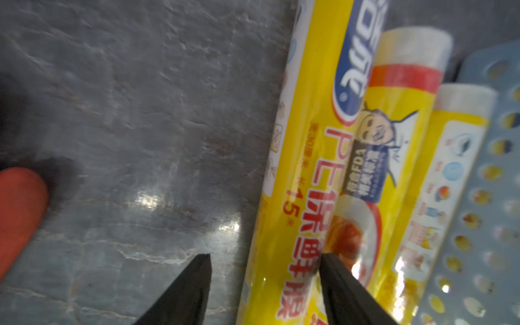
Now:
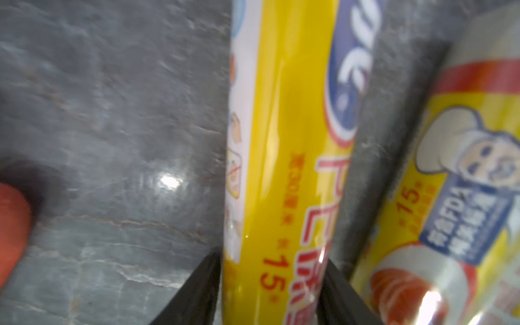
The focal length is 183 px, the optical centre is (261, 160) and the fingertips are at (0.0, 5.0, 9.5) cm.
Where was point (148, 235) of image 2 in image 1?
[146, 214]
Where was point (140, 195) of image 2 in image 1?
[140, 179]
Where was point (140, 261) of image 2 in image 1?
[138, 239]
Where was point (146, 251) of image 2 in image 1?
[144, 229]
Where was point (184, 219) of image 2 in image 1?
[178, 198]
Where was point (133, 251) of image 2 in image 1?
[133, 230]
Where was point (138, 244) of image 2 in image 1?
[137, 223]
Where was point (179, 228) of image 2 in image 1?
[174, 207]
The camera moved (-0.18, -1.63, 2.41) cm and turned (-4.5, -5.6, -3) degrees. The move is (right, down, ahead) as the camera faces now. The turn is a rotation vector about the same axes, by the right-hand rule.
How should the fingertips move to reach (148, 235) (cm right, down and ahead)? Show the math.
Match in image 1: (146, 214)
Lens distortion: small
Without the rotation = (146, 214) rotated by (4.5, 5.6, 3) degrees = (169, 191)
Parallax in y = 191 - 235 = -44 px
Pixels from centre = 191 - 160 = 31 px
Depth = (focal length * move down - pixels from centre * move ahead) / parallax = (183 * (-1.63) - 31 * 2.41) / (-44) = (-298.29 - 74.71) / (-44) = -373 / (-44) = 8.5 cm
Right of the camera ≈ -5.3 cm
Down from the camera ≈ 3.3 cm
From the fingertips = (right, down, depth) - fingertips = (-5.3, 3.3, 8.5) - (0.0, 5.0, 9.5) = (-5.3, -1.7, -1.0) cm
Between the fingers? no
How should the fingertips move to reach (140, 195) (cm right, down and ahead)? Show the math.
Match in image 1: (140, 179)
Lens distortion: small
Without the rotation = (140, 179) rotated by (4.5, 5.6, 3) degrees = (164, 158)
Parallax in y = 158 - 195 = -37 px
Pixels from centre = 158 - 160 = -2 px
Depth = (focal length * move down - pixels from centre * move ahead) / parallax = (183 * (-1.63) - (-2) * 2.41) / (-37) = (-298.29 - (-4.82)) / (-37) = -293.47 / (-37) = 7.9 cm
Right of the camera = (x - centre x) * depth / focal length = (140 - 261) * 7.9 / 183 = -5.2 cm
Down from the camera = (y - centre y) * depth / focal length = (195 - 160) * 7.9 / 183 = 1.5 cm
From the fingertips = (right, down, depth) - fingertips = (-5.2, 1.5, 7.9) - (0.0, 5.0, 9.5) = (-5.2, -3.5, -1.6) cm
Between the fingers? no
